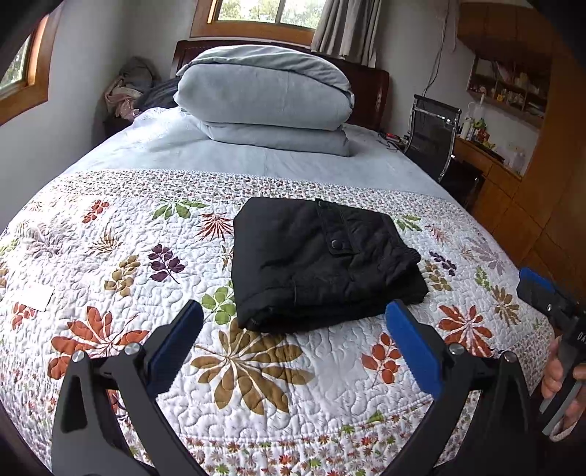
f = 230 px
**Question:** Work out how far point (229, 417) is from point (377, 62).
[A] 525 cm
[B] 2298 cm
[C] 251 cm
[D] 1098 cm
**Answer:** [C]

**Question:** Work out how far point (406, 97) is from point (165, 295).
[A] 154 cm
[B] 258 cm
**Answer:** [B]

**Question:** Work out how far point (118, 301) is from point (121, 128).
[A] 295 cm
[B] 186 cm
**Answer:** [B]

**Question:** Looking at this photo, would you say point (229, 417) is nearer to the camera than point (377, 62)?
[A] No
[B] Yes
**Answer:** [B]

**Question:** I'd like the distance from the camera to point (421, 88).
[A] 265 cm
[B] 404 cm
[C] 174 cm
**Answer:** [C]

